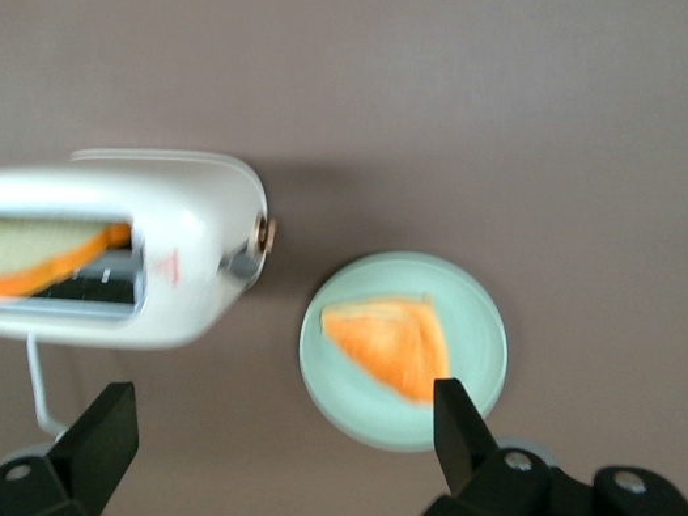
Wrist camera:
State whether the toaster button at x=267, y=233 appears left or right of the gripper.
Left

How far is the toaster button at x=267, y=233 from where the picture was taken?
Roughly 464 mm

